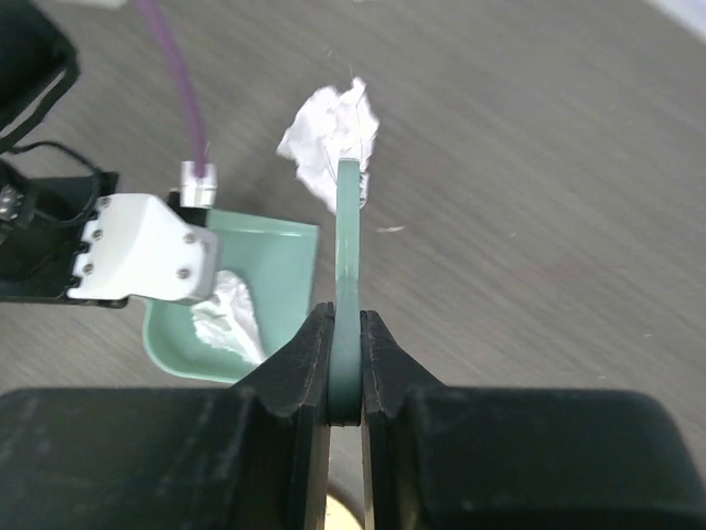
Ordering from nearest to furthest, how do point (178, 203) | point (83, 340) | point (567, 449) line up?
point (567, 449), point (178, 203), point (83, 340)

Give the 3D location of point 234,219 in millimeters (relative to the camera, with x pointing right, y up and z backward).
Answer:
(-109, 41, -393)

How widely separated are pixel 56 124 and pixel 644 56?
0.556 metres

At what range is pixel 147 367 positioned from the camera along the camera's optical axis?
0.388m

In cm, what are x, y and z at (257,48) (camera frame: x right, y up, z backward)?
(-9.1, 20.3, -40.3)

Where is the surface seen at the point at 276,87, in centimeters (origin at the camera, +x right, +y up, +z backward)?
(-7.3, 16.5, -40.1)

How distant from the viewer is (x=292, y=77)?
0.401 meters

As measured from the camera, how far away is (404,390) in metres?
0.078

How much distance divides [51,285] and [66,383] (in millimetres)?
207

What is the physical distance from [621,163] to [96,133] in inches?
19.28

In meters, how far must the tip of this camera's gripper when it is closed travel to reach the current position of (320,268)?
0.245

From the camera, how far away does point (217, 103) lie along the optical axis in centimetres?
40.0

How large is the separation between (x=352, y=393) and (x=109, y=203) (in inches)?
8.01

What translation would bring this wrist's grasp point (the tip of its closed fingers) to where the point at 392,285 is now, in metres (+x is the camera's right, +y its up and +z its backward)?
(0.037, -0.001, -0.243)

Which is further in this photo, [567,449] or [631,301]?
[631,301]

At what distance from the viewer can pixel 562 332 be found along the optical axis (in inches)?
15.40

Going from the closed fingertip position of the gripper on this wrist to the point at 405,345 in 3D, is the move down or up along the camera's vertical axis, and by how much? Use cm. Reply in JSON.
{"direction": "down", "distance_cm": 5.4}

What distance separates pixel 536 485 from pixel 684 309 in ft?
1.526

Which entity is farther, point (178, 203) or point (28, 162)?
point (28, 162)

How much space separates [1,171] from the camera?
0.676 ft

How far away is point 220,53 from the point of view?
40.2cm

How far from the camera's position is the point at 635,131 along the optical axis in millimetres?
400

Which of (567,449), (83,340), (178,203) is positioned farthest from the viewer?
(83,340)

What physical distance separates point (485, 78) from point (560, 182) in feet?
0.392

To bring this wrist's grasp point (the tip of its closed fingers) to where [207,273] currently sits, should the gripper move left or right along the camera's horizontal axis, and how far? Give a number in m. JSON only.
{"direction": "left", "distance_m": 0.078}

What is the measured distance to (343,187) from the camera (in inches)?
5.40
